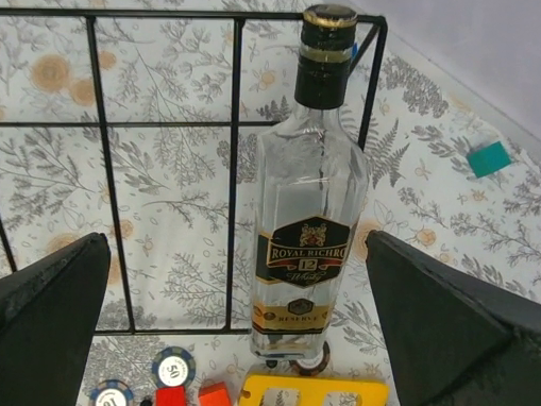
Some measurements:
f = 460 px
(1) If the red block located at (170,395)'s image x-coordinate (increasing rightward) were mistakenly reported using the bottle located at (311,161)'s, would the value be too large or too small?
Solution: too large
(2) Counting pixel rows from the top of the image, which of the red block located at (170,395) or the green block located at (489,158) has the lower row index?
Solution: the green block
(3) If a background remover erased everything farther away than the nearer of the bottle located at (311,161) and the green block located at (489,158), would the bottle located at (311,161) survive?
Solution: yes
(4) Suppose I mirror this picture across its vertical axis. Would the green block located at (489,158) then appear on the left or right?
Solution: left
(5) After rotating the image 360 degrees, does the red block located at (170,395) appear to the left of the green block located at (489,158)?
Solution: yes
